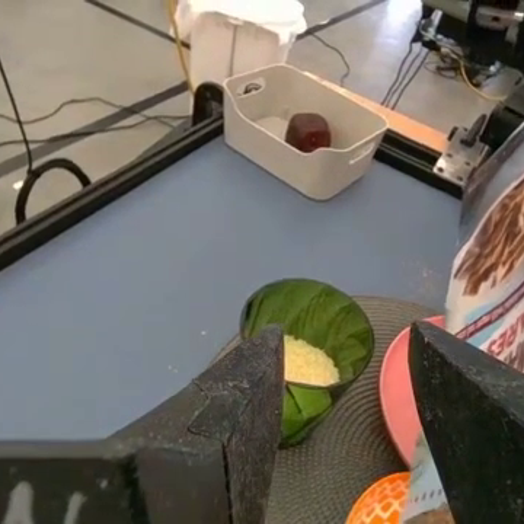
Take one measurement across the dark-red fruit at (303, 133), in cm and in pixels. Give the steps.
Physical size ≈ 6.1 cm
Endpoints: (286, 133), (331, 133)
Size in the image = 331 − 286 = 45 px
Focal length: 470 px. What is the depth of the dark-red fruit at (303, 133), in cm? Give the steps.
Distance = focal length × physical size ÷ size in the image = 470 × 6.1 ÷ 45 = 63.7 cm
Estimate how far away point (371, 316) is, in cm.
48.3
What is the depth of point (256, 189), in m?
0.60
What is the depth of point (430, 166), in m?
0.71
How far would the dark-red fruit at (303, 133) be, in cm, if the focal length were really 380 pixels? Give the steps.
Distance = focal length × physical size ÷ size in the image = 380 × 6.1 ÷ 45 = 51.5 cm
